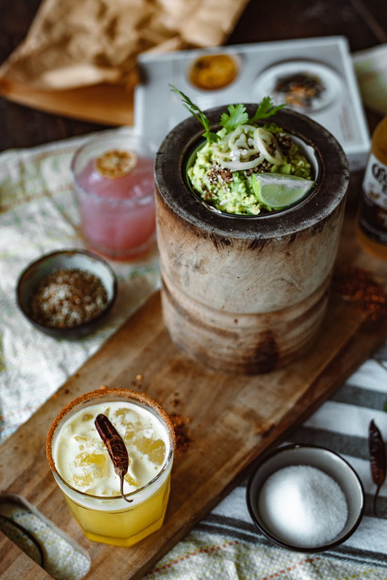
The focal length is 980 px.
Please compute the straight-line distance between the cocktail glass at pixel (x=115, y=507) and the wooden mortar at pixel (x=247, y=258).
a: 9.5cm b: 4.9cm c: 18.4cm d: 35.8cm
c
Please compute the straight-line distance between the pink drink glass at pixel (x=116, y=196) and the white bowl of salt at pixel (x=306, y=498).
a: 81.2cm b: 50.6cm c: 31.6cm
c
Looking at the picture, what's the actual width of the cocktail glass at pixel (x=115, y=507)?
a: 31.4cm b: 19.4cm c: 7.4cm d: 12.0cm
c
How broad is the white bowl of salt at pixel (x=306, y=498)?
a: 8.3cm b: 4.9cm
a
